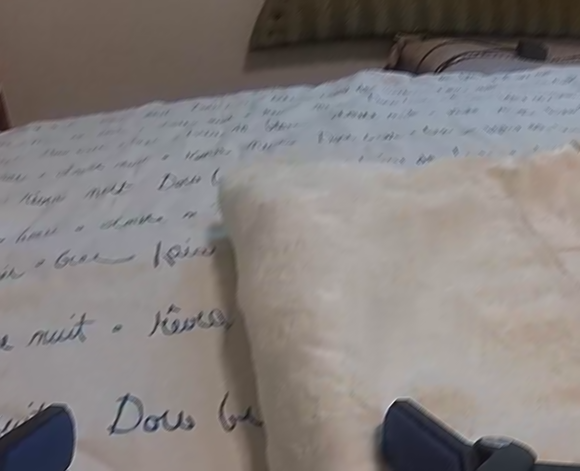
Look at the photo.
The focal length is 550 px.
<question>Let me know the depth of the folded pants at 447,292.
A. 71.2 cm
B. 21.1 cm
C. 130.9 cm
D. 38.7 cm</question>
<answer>B</answer>
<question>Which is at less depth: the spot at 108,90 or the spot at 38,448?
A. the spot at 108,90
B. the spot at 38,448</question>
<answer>B</answer>
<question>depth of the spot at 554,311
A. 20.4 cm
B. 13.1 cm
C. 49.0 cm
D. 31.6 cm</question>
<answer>A</answer>
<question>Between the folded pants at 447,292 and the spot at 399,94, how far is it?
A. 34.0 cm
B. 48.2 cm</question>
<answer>B</answer>
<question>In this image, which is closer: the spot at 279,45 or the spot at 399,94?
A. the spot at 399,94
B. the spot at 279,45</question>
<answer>A</answer>
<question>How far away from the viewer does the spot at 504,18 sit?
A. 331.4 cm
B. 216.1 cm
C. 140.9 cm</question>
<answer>C</answer>
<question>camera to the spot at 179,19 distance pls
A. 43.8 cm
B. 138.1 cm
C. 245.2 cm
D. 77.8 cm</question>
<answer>B</answer>
